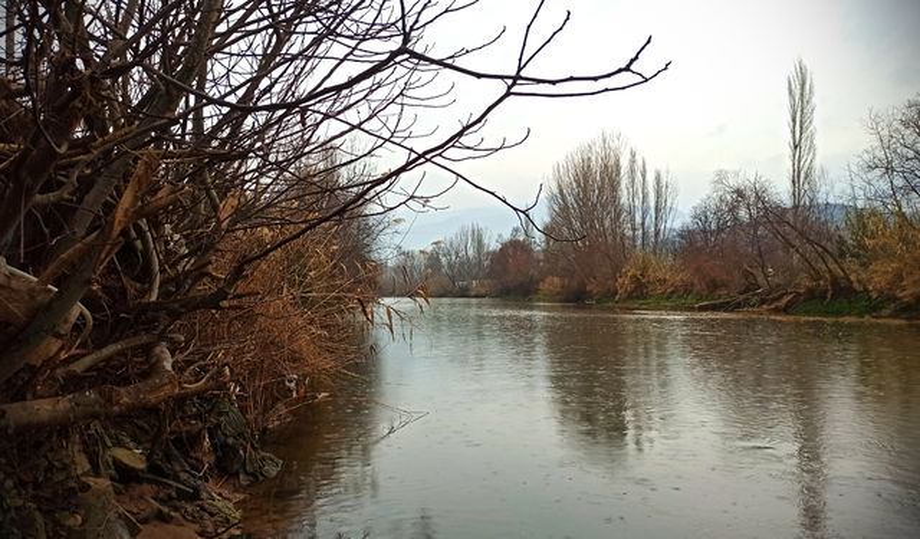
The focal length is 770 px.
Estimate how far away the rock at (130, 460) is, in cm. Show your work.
Opposite edges: (108, 452), (147, 465)
Real size: about 28.5 cm
Size in pixels = sqrt((147 - 108)^2 + (465 - 452)^2) = 41 px
Distance = focal length * real size / size in pixels = 770 * 28.5 / 41 = 535.2 cm
